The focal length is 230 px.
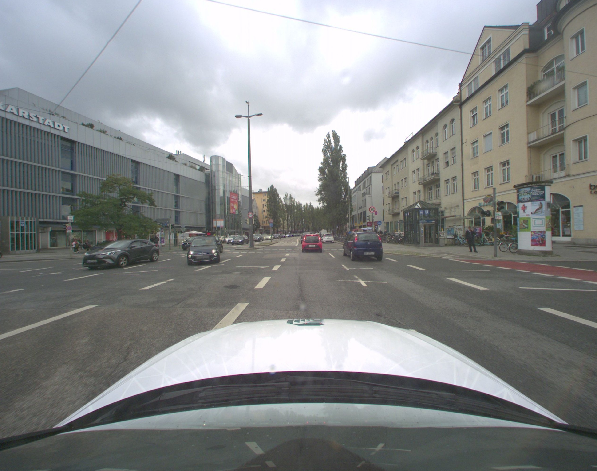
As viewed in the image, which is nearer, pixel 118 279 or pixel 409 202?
pixel 118 279

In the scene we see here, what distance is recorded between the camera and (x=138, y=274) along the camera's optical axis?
9.86 metres

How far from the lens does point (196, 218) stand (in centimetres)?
6557

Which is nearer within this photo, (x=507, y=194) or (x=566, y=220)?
(x=566, y=220)

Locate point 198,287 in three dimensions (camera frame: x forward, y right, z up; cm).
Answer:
(676, -293, -150)

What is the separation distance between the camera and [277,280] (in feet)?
24.6

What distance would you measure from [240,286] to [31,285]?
25.0 ft

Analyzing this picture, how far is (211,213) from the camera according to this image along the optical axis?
7033cm

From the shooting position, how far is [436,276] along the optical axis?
25.4 ft

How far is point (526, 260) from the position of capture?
36.7 ft

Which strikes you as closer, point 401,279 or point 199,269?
point 401,279

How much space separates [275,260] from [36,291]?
8670 millimetres

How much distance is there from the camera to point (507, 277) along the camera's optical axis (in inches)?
278

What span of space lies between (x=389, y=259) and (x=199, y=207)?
65177 mm

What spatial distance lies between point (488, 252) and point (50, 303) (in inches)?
798

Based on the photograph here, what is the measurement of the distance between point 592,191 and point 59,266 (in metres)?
34.9

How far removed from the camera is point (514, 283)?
642 cm

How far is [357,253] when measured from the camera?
11.7 m

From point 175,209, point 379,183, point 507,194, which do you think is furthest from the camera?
point 379,183

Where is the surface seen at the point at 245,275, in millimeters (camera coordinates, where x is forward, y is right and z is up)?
(8394, -1925, -1449)

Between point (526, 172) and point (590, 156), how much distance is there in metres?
5.22

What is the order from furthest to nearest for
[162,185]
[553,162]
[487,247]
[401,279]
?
[162,185] → [553,162] → [487,247] → [401,279]

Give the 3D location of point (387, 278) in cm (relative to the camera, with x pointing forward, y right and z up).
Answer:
(736, 290, -138)
